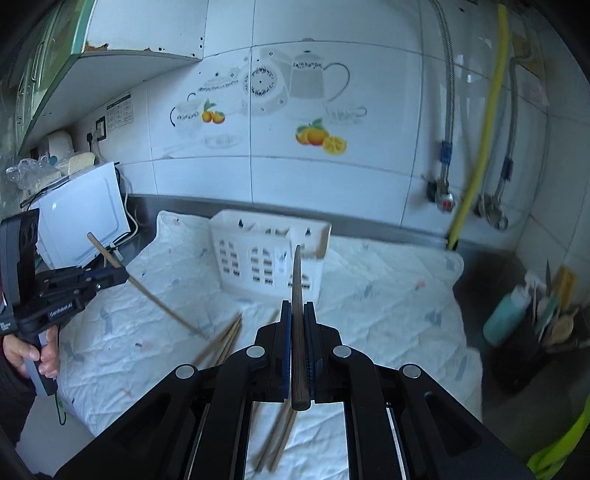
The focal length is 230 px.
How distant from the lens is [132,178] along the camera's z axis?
0.580 metres

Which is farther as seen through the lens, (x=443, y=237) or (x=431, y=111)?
(x=443, y=237)

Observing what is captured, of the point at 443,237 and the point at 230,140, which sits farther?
the point at 230,140

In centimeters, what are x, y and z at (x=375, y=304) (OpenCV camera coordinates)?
(15.3, 10.0, 40.3)

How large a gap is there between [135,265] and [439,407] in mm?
617

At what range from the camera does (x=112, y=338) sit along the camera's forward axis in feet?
0.953

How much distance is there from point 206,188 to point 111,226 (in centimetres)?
33.8

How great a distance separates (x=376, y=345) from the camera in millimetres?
325

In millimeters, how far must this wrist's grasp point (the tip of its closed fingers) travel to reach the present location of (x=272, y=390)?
70

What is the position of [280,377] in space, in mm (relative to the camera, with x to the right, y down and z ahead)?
(-4, 40, 64)

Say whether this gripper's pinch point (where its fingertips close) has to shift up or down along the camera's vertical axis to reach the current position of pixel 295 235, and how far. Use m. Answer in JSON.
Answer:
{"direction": "up", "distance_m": 0.063}

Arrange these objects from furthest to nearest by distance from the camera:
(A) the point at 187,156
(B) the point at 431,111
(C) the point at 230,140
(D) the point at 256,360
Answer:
1. (A) the point at 187,156
2. (C) the point at 230,140
3. (B) the point at 431,111
4. (D) the point at 256,360

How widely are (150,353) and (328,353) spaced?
35.0cm

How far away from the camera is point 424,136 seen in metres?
0.328

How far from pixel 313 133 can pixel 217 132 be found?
0.714 ft

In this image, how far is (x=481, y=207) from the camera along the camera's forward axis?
334 mm

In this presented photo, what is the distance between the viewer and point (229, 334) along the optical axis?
333mm

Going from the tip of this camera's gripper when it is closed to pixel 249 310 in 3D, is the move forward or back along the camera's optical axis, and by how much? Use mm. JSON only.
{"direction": "forward", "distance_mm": 257}

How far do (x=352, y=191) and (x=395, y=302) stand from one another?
9.25 inches

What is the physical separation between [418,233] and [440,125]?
0.737ft

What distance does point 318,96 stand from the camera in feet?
1.145

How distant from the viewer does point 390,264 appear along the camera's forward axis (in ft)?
1.454

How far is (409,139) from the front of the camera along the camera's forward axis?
342 mm

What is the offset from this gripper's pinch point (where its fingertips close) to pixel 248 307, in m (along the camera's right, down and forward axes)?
(-0.082, 0.063, 0.262)

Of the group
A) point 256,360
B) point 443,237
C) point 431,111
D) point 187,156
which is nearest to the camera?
point 256,360

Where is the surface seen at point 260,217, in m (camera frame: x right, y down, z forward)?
(-0.059, -0.058, 0.387)
